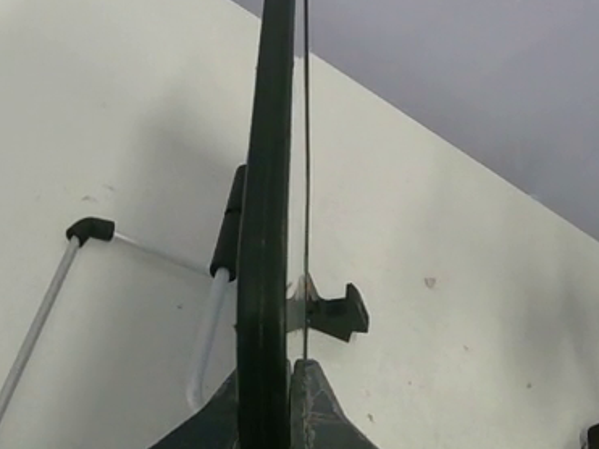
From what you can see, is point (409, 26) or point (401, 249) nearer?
point (401, 249)

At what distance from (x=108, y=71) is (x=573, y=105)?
0.39 metres

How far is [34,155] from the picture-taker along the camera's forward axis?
38.6 cm

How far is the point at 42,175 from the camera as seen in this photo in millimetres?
380

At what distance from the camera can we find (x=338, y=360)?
39.7cm

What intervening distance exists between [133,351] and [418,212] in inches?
10.43

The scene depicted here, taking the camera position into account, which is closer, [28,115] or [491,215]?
[28,115]

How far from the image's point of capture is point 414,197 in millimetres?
537

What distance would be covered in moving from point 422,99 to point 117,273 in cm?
36.9

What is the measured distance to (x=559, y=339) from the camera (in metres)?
0.51

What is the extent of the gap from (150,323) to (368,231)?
0.613 feet

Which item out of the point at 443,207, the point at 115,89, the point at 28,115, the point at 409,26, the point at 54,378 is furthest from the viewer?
the point at 409,26

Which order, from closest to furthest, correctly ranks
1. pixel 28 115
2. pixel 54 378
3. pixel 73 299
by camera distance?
pixel 54 378, pixel 73 299, pixel 28 115

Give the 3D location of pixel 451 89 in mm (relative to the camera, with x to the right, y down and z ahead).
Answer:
(134, -117, 626)

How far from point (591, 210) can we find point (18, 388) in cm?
54.2

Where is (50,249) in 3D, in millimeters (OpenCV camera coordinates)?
(-125, 13, 352)

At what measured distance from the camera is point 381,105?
1.968 feet

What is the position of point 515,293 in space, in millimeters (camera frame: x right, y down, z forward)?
(164, 52, 523)

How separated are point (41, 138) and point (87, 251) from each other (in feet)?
0.26

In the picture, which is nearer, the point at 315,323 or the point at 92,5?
the point at 315,323

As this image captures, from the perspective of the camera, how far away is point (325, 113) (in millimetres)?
551

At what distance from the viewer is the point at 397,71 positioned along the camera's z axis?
2.065 feet

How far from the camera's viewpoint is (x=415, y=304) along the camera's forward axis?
460 millimetres
